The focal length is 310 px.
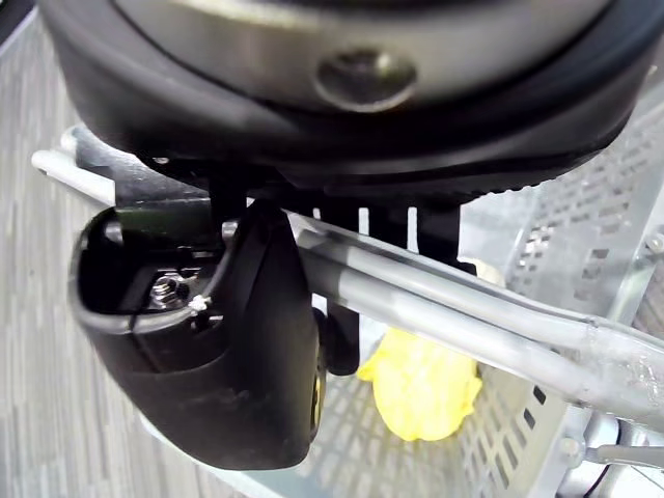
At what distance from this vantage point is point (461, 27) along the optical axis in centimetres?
4.0

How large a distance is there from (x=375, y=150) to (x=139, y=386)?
5.7 centimetres

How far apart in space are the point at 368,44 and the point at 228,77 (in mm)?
20

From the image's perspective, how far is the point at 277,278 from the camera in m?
0.065

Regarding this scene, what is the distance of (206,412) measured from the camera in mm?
60

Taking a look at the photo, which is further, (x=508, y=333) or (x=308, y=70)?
(x=508, y=333)

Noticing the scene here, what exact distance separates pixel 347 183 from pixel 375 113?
0.057ft

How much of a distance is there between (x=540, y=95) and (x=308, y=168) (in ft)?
0.125

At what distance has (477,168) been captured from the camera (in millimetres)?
59

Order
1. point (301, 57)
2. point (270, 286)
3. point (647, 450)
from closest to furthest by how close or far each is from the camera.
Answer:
1. point (301, 57)
2. point (270, 286)
3. point (647, 450)

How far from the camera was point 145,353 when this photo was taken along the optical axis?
48 millimetres

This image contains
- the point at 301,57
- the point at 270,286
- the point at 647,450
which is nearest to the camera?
the point at 301,57

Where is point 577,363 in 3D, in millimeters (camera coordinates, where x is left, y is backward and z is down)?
(-57, -75, 26)

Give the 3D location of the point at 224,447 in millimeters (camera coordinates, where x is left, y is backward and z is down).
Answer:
(26, -70, 44)

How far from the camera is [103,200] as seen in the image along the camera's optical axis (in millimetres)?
101

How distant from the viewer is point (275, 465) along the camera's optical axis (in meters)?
0.083

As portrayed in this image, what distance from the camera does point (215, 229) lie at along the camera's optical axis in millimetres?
57

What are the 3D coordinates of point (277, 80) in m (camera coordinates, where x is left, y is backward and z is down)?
(0.009, -0.044, -0.024)

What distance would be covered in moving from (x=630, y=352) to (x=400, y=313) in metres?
0.054

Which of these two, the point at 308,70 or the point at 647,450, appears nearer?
the point at 308,70

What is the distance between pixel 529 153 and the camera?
57 millimetres

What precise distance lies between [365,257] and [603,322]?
0.197 feet
